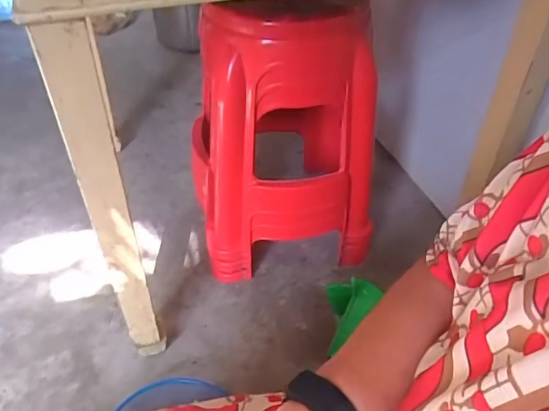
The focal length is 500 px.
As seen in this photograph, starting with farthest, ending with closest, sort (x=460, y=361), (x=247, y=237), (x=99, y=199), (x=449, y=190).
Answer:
(x=449, y=190), (x=247, y=237), (x=99, y=199), (x=460, y=361)

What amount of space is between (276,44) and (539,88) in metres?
0.48

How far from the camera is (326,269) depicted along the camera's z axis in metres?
1.19

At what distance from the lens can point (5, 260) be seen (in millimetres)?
1196

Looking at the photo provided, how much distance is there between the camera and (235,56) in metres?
0.93

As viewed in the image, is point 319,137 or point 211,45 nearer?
point 211,45

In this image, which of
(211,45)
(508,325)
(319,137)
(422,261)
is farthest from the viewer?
(319,137)

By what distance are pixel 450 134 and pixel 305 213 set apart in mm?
677

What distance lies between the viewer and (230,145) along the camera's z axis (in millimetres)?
1052

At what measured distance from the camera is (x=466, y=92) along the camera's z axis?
1369 millimetres

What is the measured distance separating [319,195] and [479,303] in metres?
0.76

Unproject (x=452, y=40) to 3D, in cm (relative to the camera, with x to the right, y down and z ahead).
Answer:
(42.6, -39.6, 118.9)

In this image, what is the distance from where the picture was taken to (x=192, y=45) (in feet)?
7.74

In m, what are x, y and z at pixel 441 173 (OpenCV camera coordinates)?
(0.529, -0.101, 1.568)

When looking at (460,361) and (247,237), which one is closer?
(460,361)

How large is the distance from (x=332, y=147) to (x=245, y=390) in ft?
2.22

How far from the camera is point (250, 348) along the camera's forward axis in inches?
38.58

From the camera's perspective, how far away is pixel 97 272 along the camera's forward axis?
115.3 centimetres

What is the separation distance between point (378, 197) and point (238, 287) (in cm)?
58.7

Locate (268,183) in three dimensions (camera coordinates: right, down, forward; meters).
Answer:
(-0.011, -0.044, 0.998)

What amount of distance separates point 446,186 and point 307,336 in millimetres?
826

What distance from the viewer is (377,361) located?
1.022 feet

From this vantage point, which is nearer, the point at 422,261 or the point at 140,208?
the point at 422,261
